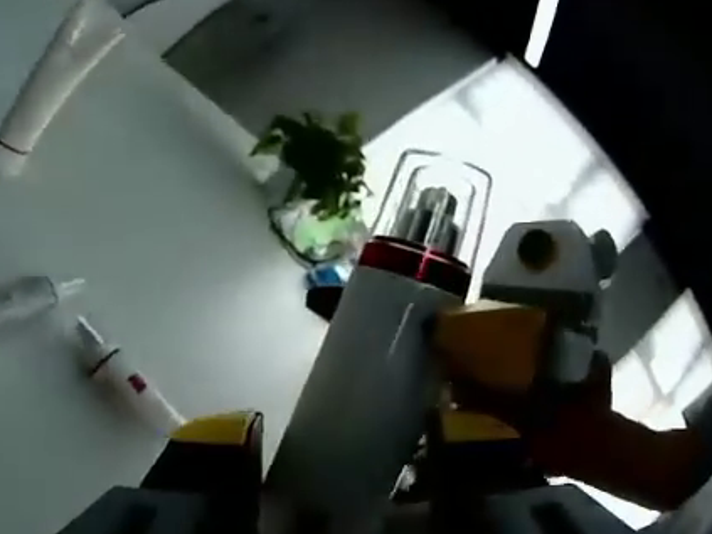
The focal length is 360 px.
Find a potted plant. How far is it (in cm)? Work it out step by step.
Position in the image: (320, 186)
Edges: (274, 193), (362, 178)
Size in the image = √((362 − 274)² + (193 − 178)²) = 89 px
True size ≈ 27.4 cm
Depth = focal length × true size / size in the image = 360 × 27.4 / 89 = 110.8 cm
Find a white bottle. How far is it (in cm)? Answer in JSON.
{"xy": [103, 359], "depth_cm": 20.9}
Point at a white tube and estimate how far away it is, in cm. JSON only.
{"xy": [90, 31], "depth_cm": 18.6}
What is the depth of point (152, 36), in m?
2.205
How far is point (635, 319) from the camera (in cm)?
200.2
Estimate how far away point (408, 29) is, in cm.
259.1
